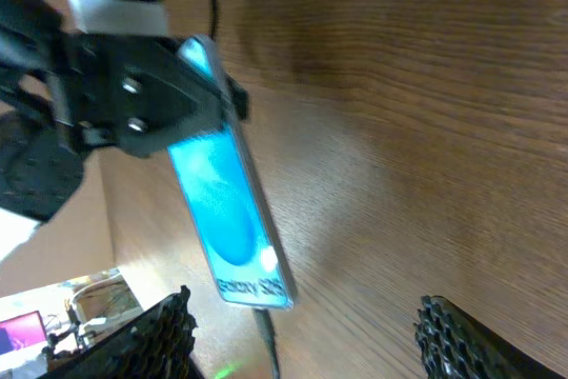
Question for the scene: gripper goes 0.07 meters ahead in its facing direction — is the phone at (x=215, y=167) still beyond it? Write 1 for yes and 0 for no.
1
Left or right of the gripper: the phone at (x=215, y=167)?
Left, judging by the image.
